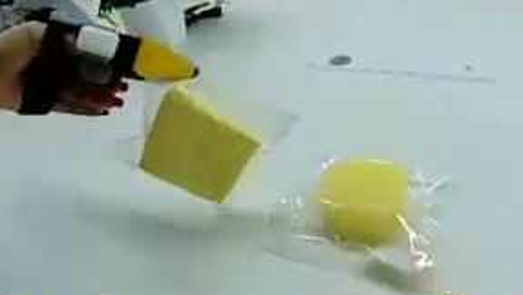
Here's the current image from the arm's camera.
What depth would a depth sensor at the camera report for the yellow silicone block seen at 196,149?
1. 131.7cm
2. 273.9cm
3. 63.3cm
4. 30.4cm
4.
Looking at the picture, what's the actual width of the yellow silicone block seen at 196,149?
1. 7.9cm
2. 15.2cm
1.
